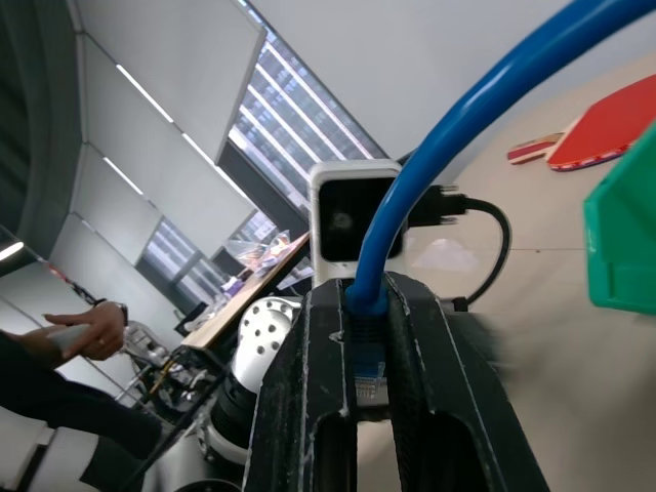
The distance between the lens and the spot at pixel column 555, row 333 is 27.9cm.
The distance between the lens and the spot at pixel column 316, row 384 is 6.0cm.
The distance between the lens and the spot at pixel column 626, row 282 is 22.6cm.
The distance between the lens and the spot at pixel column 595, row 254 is 23.4cm.
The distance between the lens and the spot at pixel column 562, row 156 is 48.0cm.
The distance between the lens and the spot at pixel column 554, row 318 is 29.1cm.
